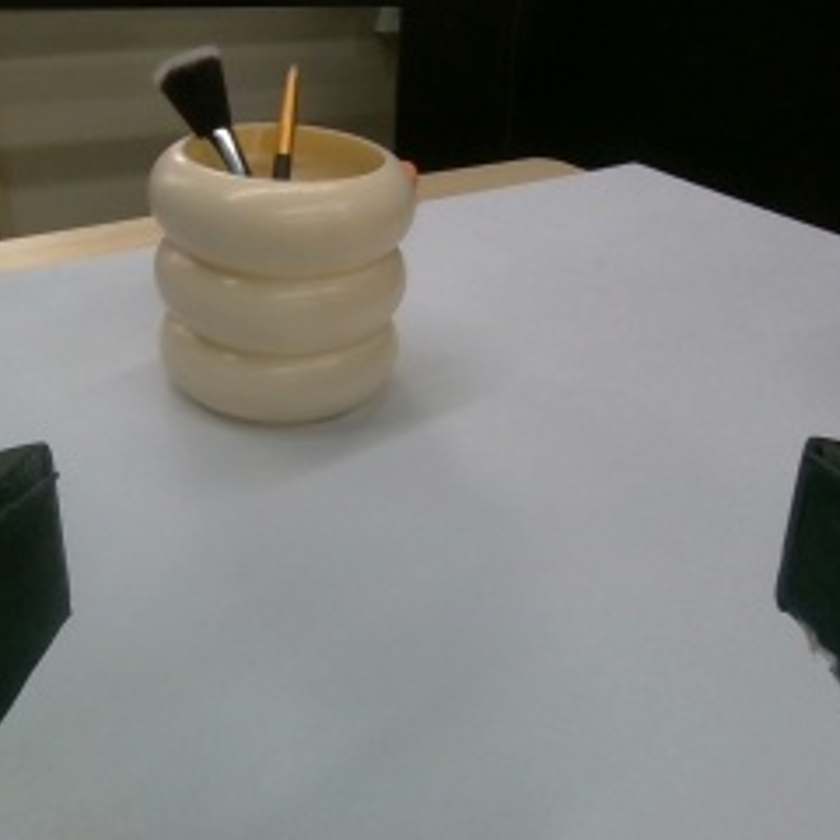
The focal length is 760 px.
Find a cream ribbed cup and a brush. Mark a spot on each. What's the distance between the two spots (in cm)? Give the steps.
Cream ribbed cup: pixel (281, 274), depth ≈ 27.0 cm
Brush: pixel (190, 75), depth ≈ 28.4 cm
Gap in the image plane ≈ 8.6 cm
Depth gap = 28.4 - 27.0 = 1.4 cm
Distance = sqrt(gap in the image plane^2 + depth gap^2) = sqrt(8.6^2 + 1.4^2) = 8.7 cm
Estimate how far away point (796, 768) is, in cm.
20.1
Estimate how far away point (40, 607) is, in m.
0.08
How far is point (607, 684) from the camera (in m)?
0.22
